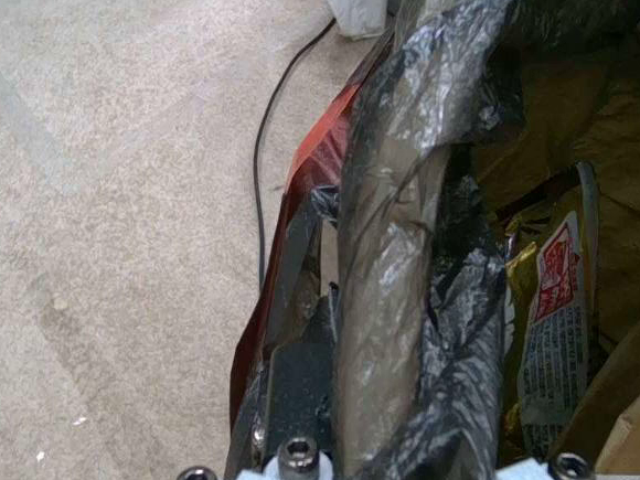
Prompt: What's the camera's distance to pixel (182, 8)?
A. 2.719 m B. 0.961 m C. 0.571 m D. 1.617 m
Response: B

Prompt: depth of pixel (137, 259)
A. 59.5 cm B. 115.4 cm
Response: A

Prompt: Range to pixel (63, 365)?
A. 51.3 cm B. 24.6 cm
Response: A

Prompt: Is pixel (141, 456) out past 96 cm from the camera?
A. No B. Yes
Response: A

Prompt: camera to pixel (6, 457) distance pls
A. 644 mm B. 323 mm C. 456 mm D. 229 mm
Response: C

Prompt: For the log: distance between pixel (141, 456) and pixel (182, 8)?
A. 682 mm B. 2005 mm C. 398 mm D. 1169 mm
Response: A

